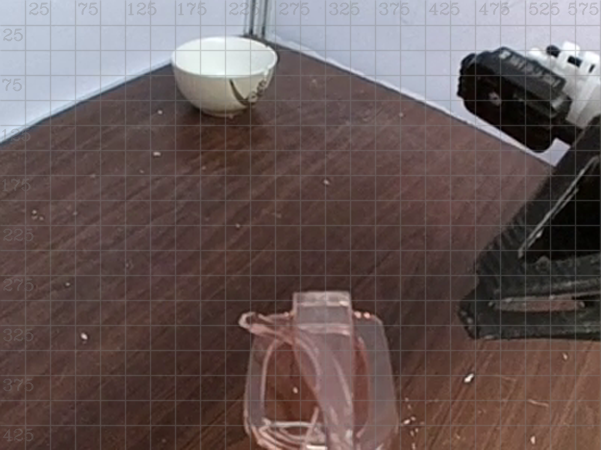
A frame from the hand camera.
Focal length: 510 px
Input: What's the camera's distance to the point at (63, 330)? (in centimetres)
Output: 32.7
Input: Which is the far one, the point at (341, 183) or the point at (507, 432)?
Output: point at (341, 183)
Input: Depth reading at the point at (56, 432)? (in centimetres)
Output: 26.9
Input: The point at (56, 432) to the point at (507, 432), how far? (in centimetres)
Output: 29.4
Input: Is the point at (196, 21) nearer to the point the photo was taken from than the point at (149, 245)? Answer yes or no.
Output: no
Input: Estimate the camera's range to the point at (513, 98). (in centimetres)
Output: 21.2
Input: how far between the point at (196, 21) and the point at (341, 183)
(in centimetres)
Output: 39.0
